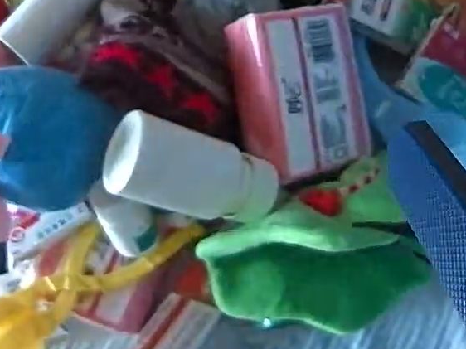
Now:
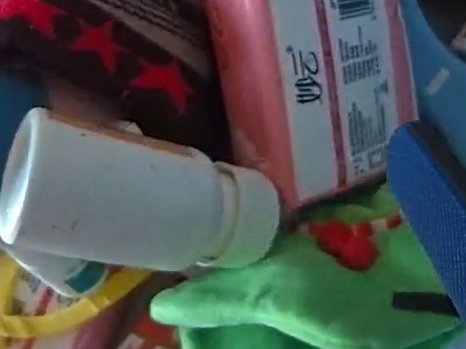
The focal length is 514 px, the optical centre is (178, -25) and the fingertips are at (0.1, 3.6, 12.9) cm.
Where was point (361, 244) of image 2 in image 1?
[331, 201]
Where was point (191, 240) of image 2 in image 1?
[225, 198]
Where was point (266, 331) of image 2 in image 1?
[273, 267]
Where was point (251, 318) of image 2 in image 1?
[267, 237]
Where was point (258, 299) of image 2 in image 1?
[270, 226]
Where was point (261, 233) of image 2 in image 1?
[267, 197]
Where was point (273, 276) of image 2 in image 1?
[277, 217]
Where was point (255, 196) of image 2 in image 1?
[263, 173]
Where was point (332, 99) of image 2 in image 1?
[309, 114]
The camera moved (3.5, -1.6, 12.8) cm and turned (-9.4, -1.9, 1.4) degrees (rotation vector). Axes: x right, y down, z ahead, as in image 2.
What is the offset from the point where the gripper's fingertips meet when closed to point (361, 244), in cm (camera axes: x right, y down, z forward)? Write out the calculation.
In image 1: (331, 201)
Lens distortion: large, but it has little effect on this depth
Without the rotation = (331, 201) rotated by (9.4, 1.9, -1.4) degrees = (345, 104)
Shift in y = 104 - 244 = -140 px
Pixels from centre = 104 - (-25) = 129 px
Depth = (focal length * move down - pixels from centre * move ahead) / shift = (514 * (-1.6) - 129 * 12.8) / (-140) = (-822.4 - 1651.2) / (-140) = -2473.6 / (-140) = 17.7 cm
Right of the camera: about 7.4 cm
Down from the camera: about 10.9 cm
From the fingertips = (right, down, depth) - fingertips = (7.4, 10.9, 17.7) - (0.1, 3.6, 12.9) = (7.3, 7.3, 4.8) cm
Between the fingers? no
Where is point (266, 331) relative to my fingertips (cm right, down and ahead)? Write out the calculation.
In image 1: (273, 267)
Lens distortion: too large to triangulate
Depth by eye: about 18.8 cm
Right of the camera: about 4.0 cm
Down from the camera: about 16.0 cm
From the fingertips = (right, down, depth) - fingertips = (4.0, 16.0, 18.8) - (0.1, 3.6, 12.9) = (3.9, 12.4, 5.9) cm
Between the fingers? no
